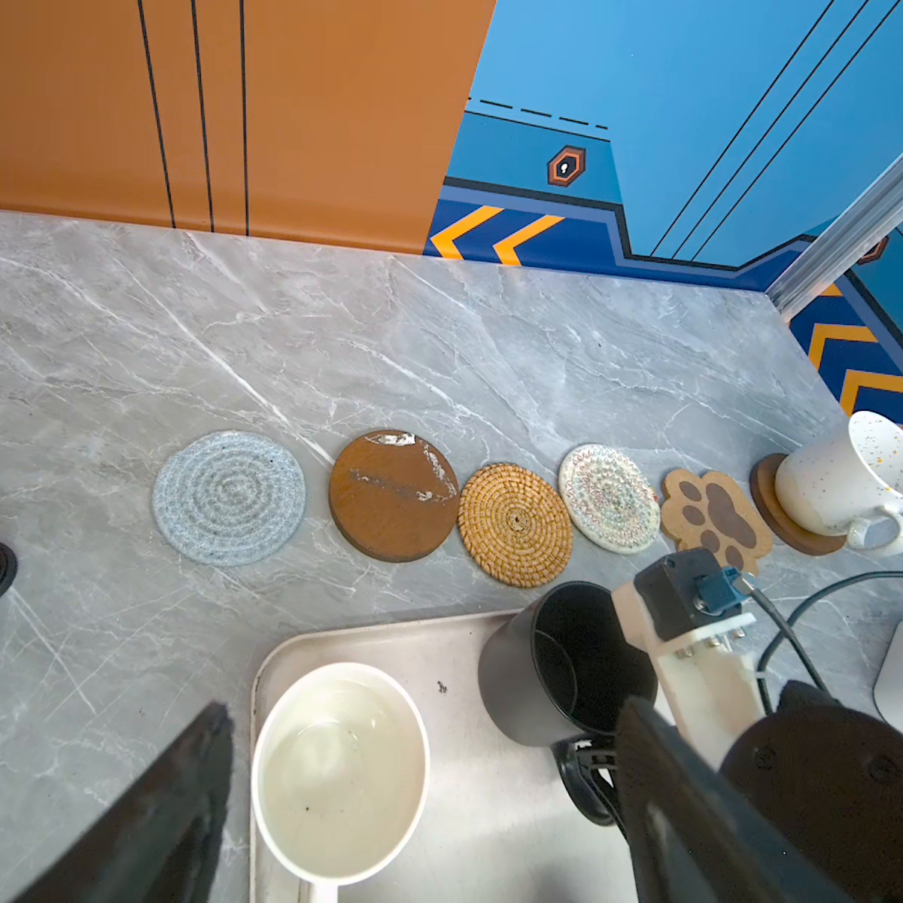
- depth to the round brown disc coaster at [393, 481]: 421 mm.
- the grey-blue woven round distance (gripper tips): 324 mm.
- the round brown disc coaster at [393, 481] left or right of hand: Left.
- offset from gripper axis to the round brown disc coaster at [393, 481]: Left by 24 mm, down by 127 mm.
